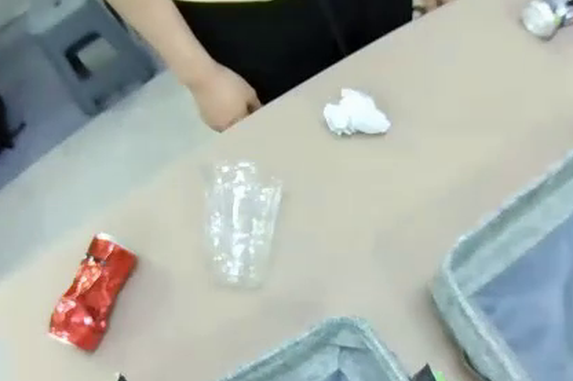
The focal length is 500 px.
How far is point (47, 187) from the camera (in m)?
1.93
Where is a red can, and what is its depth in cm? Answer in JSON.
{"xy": [90, 310], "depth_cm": 51.7}
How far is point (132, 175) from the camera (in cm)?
180.7
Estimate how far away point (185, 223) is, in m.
0.56
